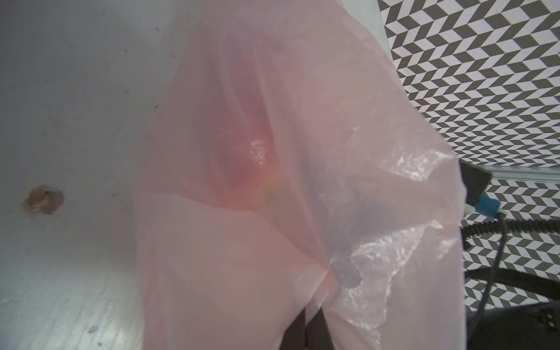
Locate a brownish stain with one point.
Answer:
(44, 200)

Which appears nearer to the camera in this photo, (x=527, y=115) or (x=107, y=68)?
(x=107, y=68)

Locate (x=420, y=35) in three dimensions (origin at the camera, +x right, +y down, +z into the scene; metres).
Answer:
(0.219, -0.264, 0.359)

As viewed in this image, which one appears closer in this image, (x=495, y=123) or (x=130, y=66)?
(x=130, y=66)

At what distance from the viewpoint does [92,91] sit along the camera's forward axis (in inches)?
3.67

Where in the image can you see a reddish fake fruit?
(242, 157)

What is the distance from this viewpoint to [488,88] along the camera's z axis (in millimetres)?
415

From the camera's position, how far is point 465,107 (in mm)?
474

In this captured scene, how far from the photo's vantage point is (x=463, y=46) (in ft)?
1.170

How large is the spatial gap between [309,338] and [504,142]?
2.472 feet

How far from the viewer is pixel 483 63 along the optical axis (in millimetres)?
373

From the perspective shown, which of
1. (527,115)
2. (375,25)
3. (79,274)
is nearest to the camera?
(79,274)

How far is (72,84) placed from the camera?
0.291 feet

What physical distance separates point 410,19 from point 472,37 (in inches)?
4.30

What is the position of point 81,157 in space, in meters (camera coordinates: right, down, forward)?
(-0.104, -0.014, 0.093)

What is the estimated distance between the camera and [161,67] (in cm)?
11.1

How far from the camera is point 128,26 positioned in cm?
10.0

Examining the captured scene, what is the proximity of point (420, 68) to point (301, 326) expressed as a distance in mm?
519
